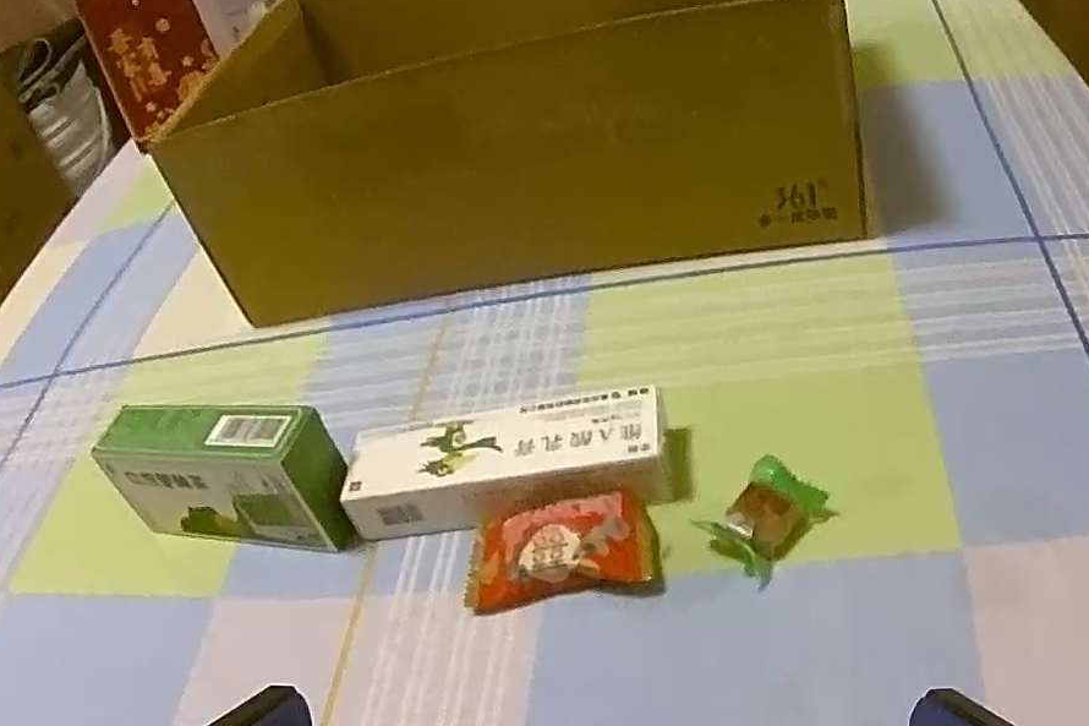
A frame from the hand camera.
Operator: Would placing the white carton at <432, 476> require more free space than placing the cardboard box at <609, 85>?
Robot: no
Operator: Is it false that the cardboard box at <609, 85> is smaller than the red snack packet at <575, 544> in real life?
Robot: yes
